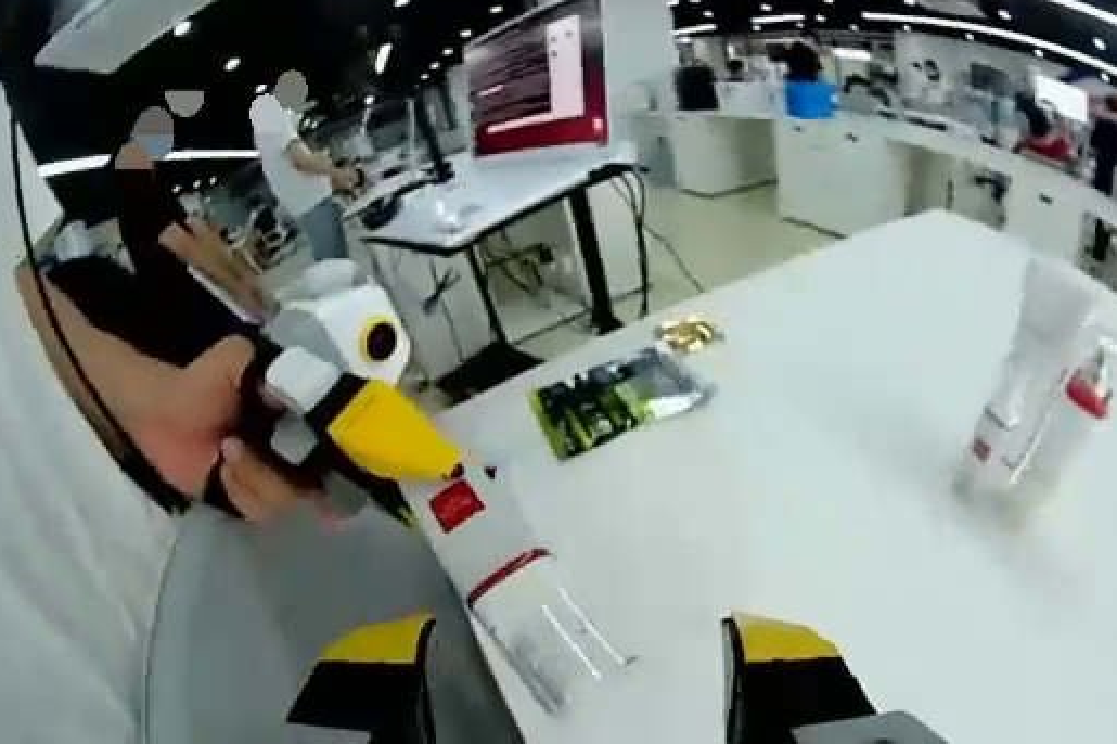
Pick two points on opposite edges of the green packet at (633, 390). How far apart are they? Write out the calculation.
True span ≈ 15.5 cm
Edges: (543, 427), (687, 369)
Span in pixels = √((687 − 543)² + (427 − 369)²) = 155 px
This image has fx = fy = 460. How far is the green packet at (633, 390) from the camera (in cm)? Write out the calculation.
Distance from the camera = focal length × true span ÷ span in pixels = 460 × 15.5 ÷ 155 = 46.0 cm
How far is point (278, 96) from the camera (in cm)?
134.6
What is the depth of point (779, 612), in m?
0.25
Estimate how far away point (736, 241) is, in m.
2.49
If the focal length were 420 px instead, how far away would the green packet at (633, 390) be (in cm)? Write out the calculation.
Distance from the camera = focal length × true span ÷ span in pixels = 420 × 15.5 ÷ 155 = 42.0 cm
